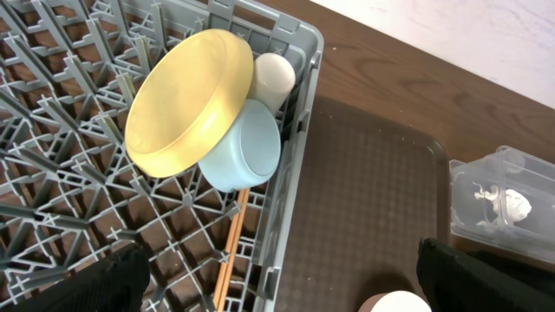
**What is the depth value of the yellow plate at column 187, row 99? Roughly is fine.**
about 274 mm

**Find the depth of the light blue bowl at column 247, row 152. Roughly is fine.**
about 309 mm

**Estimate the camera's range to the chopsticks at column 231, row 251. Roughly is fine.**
about 348 mm

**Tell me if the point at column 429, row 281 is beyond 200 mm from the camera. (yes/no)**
no

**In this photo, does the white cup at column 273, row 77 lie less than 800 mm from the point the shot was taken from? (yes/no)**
yes

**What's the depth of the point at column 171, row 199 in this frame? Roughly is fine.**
about 355 mm

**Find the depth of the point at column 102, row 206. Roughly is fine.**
about 335 mm

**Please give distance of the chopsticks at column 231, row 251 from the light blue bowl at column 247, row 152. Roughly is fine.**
about 131 mm

